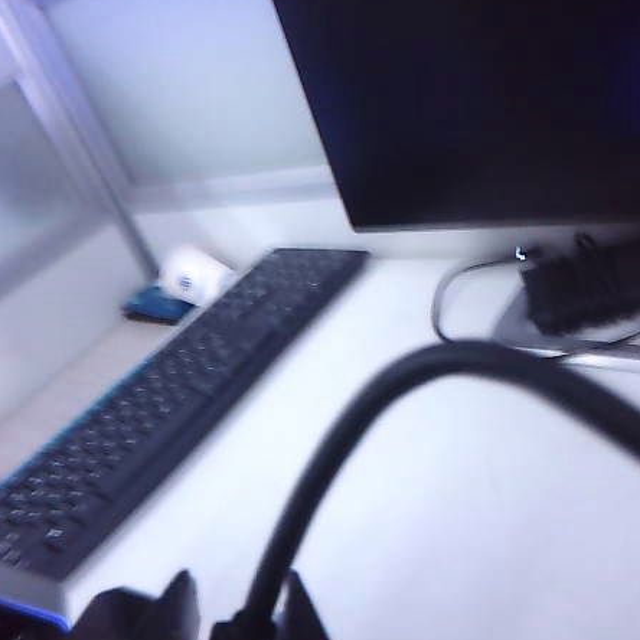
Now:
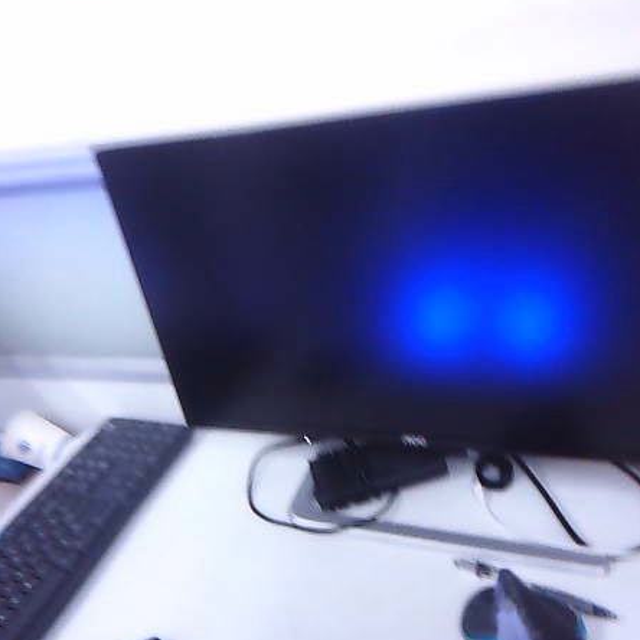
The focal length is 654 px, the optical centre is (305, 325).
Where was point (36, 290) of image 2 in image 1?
[185, 93]
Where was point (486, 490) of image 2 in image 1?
out of view
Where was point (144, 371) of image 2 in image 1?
[308, 183]
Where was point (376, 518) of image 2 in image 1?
[628, 341]
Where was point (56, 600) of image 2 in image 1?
[194, 426]
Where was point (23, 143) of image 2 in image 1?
out of view
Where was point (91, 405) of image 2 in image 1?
[253, 234]
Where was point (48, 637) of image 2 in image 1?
[183, 467]
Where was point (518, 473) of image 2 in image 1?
out of view
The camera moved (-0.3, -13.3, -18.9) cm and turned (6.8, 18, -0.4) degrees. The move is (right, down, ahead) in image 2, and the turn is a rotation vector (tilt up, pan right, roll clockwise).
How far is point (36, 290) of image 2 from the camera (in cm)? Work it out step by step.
Match in image 1: (185, 93)
Lens distortion: small
With the camera's turn undone = (185, 93) rotated by (-6.8, -18, 0.4) degrees = (-38, 155)
Parallax in y = 155 - 290 = -135 px
Pixels from centre = 155 - 325 = -170 px
Depth = (focal length × move down - pixels from centre × move ahead) / parallax = (654 × (-13.3) - (-170) × (-18.9)) / (-135) = (-8698.2 - 3213) / (-135) = -11911.2 / (-135) = 88.2 cm
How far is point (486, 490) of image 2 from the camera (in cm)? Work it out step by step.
Match in image 1: out of view, so can't triangulate
Estimated depth ≈ 69.5 cm
